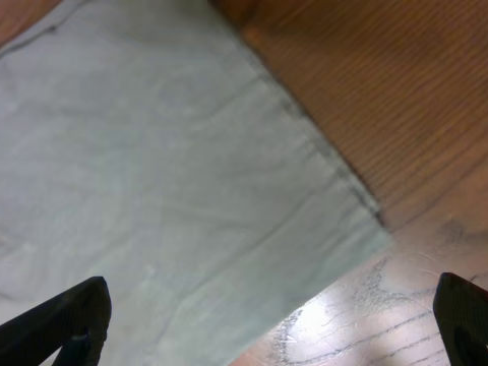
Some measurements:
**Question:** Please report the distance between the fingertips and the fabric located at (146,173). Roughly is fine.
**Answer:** 18 centimeters.

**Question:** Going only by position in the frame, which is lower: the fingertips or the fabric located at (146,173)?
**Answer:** The fingertips.

